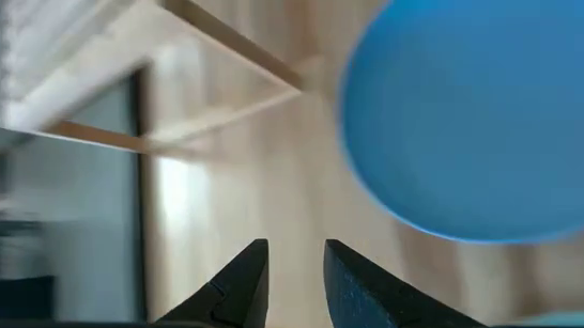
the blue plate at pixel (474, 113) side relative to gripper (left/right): right
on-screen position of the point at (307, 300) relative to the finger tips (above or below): below
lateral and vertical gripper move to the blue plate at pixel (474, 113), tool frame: right by 13.5 cm, up by 2.7 cm
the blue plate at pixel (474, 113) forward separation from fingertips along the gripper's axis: 15.3 cm
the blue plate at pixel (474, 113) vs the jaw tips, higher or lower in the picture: higher
